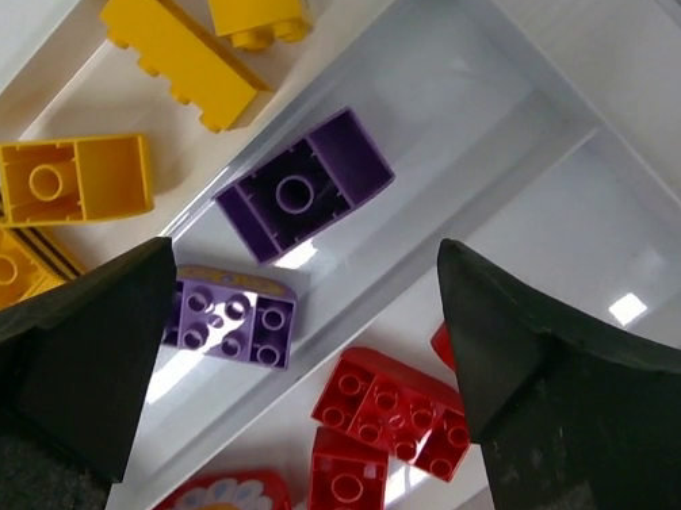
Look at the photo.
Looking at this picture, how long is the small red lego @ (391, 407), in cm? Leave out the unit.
6.2
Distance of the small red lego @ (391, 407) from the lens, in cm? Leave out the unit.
21.3
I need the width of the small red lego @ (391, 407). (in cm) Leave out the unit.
3.5
